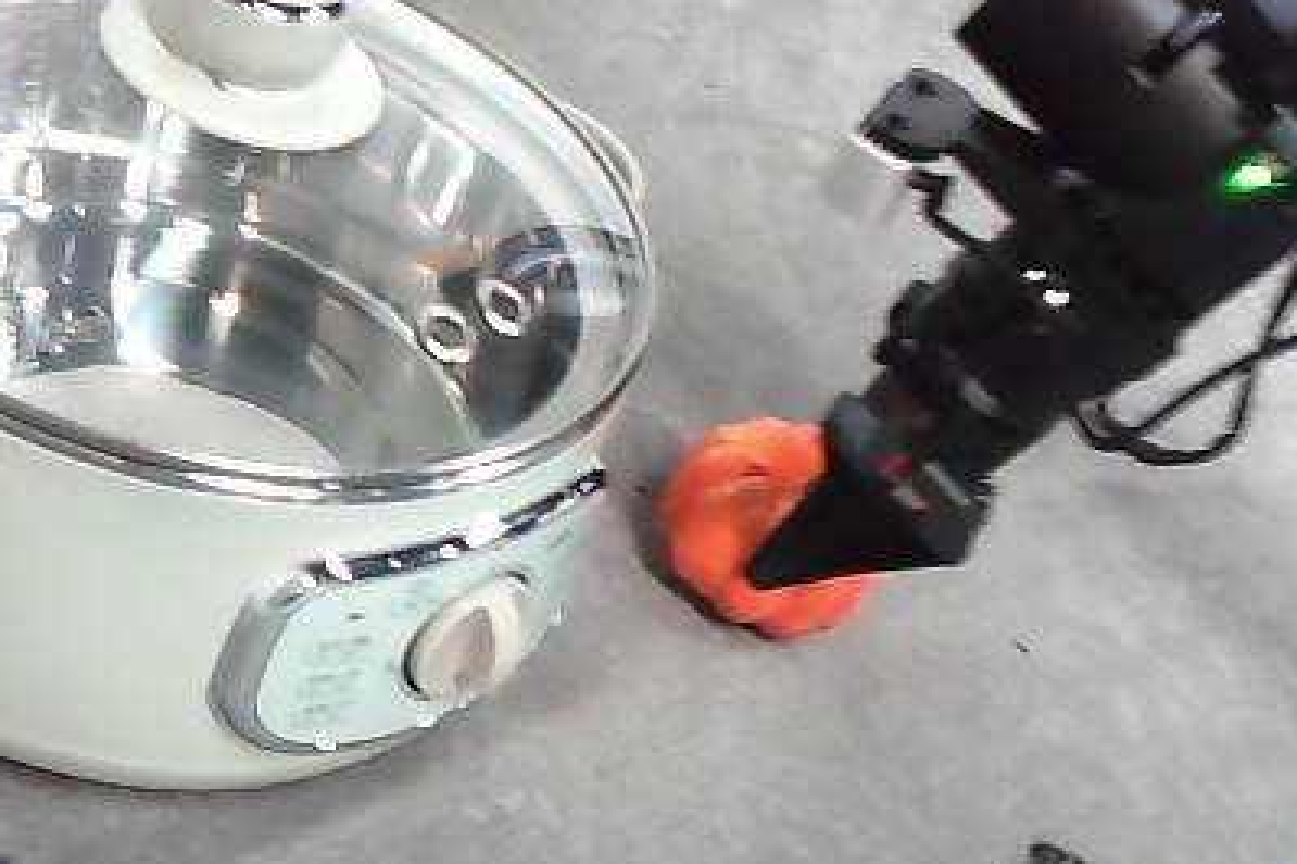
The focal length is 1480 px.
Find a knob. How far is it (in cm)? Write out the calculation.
Position in the image: (470, 647)
Opposite edges: (423, 692), (527, 589)
Span in the image = sqrt((527 - 423)**2 + (692 - 589)**2) = 146 px
True span ~ 3.8 cm
Depth = focal length * true span / span in the image = 1480 * 3.8 / 146 = 38.5 cm
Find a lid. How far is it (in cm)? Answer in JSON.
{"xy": [193, 255], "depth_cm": 48.7}
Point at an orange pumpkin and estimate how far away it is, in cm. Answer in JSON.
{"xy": [744, 471], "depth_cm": 51.5}
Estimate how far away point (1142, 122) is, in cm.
38.8
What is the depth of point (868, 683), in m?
0.547
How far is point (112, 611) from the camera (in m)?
0.344
